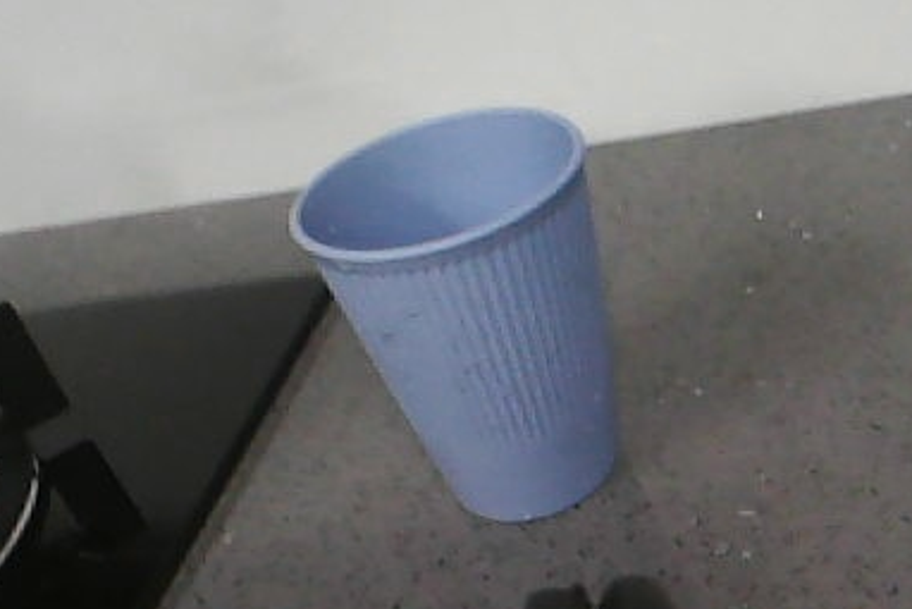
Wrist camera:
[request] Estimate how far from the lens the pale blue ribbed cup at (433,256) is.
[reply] The pale blue ribbed cup at (433,256) sits about 10.9 inches away.
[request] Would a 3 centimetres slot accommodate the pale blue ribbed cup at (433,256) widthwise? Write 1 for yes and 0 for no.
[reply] 0
